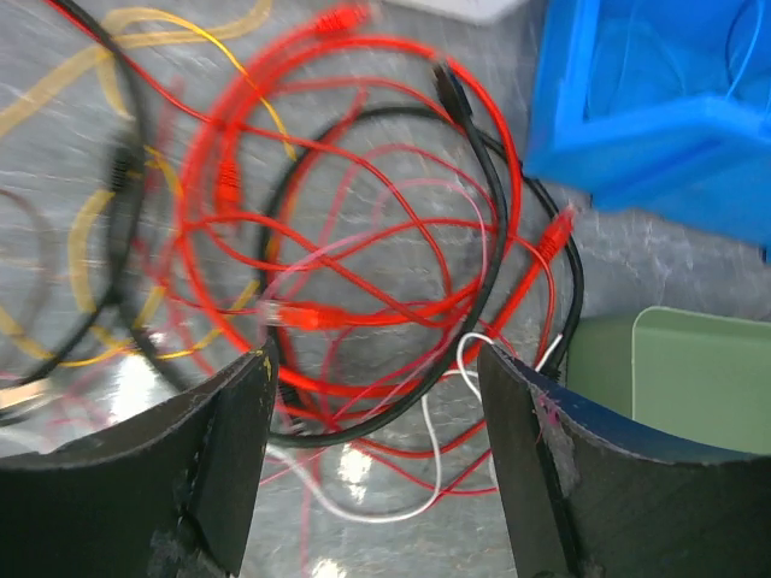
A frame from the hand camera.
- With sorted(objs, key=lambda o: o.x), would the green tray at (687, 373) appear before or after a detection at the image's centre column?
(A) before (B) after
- B
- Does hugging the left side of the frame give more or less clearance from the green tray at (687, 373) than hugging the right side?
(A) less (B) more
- B
